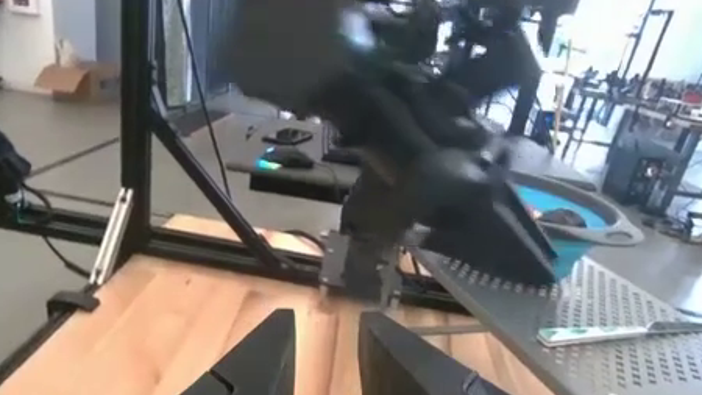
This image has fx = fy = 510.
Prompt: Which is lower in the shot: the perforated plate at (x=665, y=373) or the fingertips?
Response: The perforated plate at (x=665, y=373).

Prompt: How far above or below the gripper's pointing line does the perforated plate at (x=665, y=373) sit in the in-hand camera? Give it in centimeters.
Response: Down by 18.9 centimeters.

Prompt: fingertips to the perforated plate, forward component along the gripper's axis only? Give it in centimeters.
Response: 24.9 centimeters.

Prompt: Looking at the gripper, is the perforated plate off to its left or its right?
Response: Right.

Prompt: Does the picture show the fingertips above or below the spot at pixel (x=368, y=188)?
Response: Below.

